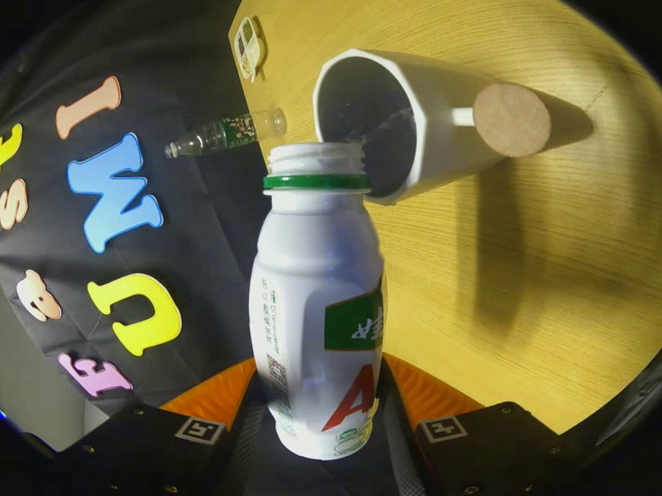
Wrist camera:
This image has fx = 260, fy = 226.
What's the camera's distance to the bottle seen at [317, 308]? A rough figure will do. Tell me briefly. The bottle seen at [317, 308] sits 0.08 m from the camera.
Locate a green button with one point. I can't answer that: there isn't a green button in the photo.
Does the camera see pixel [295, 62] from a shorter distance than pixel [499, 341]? no
